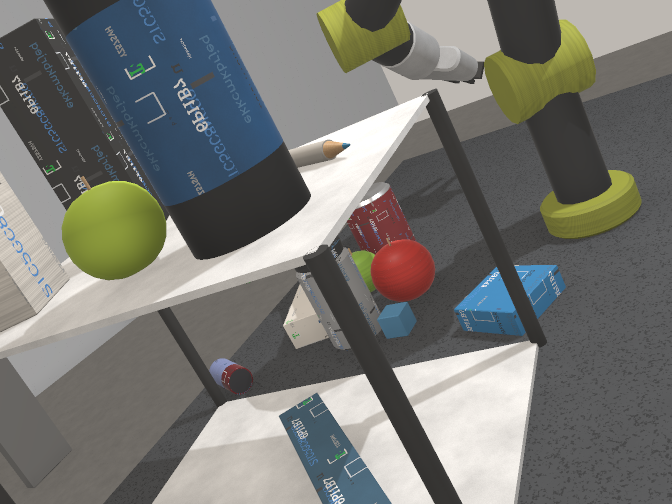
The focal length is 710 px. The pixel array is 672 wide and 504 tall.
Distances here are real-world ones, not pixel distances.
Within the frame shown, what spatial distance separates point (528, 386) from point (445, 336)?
15.6cm

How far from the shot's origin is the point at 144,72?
1.287 feet

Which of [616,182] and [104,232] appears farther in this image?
[616,182]

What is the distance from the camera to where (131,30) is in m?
0.385

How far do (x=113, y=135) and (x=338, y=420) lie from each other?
341mm

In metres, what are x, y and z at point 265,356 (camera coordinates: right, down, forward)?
(-0.092, 0.136, 0.919)

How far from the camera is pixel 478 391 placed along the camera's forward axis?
634 mm

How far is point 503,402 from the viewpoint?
0.605 metres

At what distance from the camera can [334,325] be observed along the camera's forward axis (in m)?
0.809

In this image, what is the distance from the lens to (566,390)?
59.1 centimetres

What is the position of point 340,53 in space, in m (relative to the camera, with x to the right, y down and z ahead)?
(0.005, -0.234, 0.839)

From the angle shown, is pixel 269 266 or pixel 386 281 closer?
pixel 269 266

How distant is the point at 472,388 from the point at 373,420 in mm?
97

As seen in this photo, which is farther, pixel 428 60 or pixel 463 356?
pixel 428 60

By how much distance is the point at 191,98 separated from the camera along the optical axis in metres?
0.400

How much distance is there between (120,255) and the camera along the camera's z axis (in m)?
0.466

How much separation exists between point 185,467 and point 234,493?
0.348 feet
